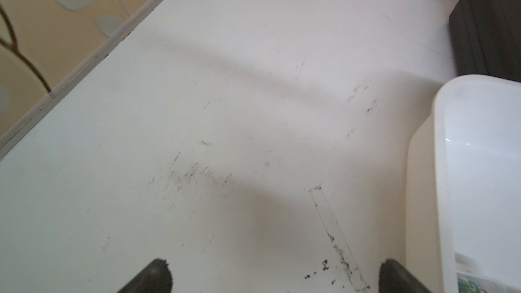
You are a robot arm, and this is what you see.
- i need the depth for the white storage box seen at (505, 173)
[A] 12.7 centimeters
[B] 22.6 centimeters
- [B] 22.6 centimeters
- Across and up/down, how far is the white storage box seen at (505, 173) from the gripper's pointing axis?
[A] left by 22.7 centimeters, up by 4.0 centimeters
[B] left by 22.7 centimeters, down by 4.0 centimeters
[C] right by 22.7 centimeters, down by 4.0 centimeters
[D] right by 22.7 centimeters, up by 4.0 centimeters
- [C] right by 22.7 centimeters, down by 4.0 centimeters
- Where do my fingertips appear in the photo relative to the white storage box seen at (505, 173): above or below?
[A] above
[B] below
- [B] below
